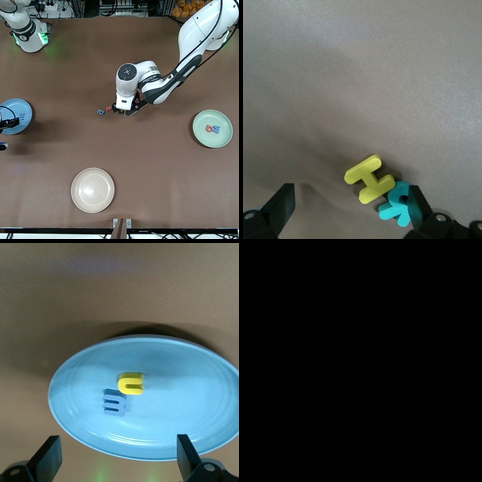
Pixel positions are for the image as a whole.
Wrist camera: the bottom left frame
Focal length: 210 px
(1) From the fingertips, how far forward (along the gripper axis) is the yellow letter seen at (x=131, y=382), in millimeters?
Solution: approximately 40 millimeters
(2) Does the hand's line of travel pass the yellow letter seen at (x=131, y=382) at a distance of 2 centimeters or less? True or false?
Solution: false
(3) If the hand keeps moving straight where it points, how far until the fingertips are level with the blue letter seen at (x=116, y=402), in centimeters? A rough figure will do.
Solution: approximately 6 centimeters
